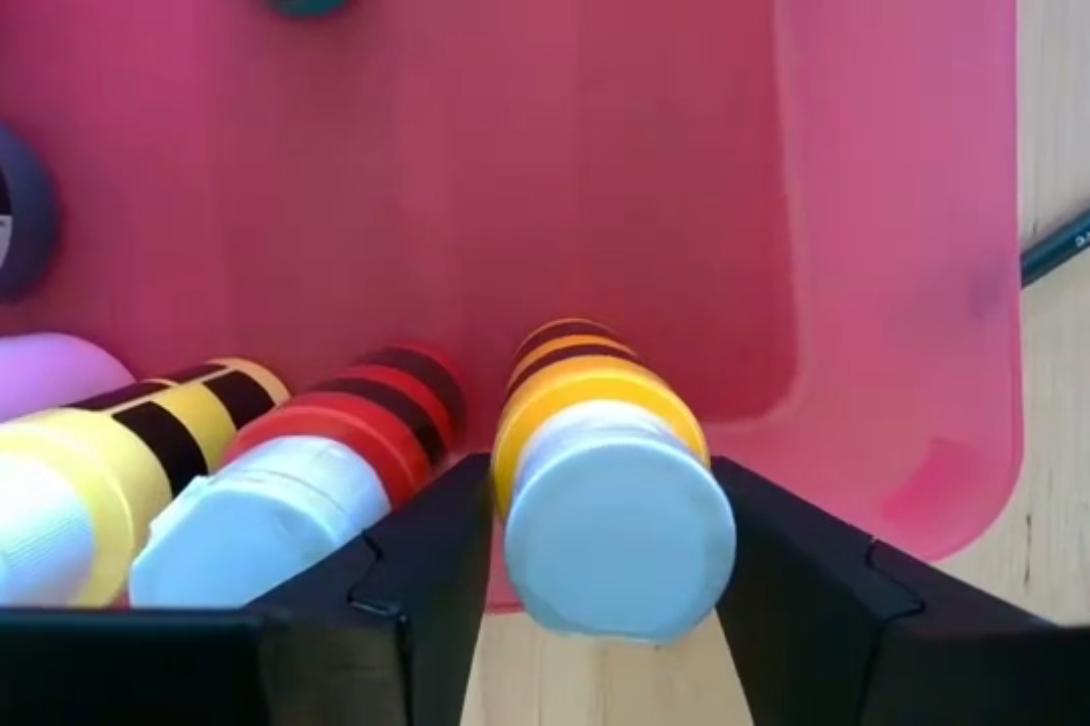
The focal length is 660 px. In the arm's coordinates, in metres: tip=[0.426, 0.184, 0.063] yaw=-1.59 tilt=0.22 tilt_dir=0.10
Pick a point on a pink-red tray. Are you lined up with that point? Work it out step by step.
Pink-red tray: pixel (850, 263)
Spot straight below the gripper: (593, 483)
Gap right in the picture: about 0.070 m
Gap up in the picture: about 0.039 m
Picture right, in the arm's axes = (cos(yaw), sin(yaw)) = (cos(-1.59), sin(-1.59)) = (-0.019, -1.000)
Picture up, in the arm's axes = (-sin(yaw), cos(yaw)) = (1.000, -0.019)
Move = gap right * picture right + gap up * picture up = 0.070 * (-0.019, -1.000) + 0.039 * (1.000, -0.019) = (0.038, -0.071) m
Target = tip + move = (0.426, 0.184) + (0.038, -0.071) = (0.464, 0.113) m
Length of the move = sqrt(0.038^2 + (-0.071)^2) = 0.081 m
Lined up (within 0.02 m)? 0.081 >= 0.02, so no
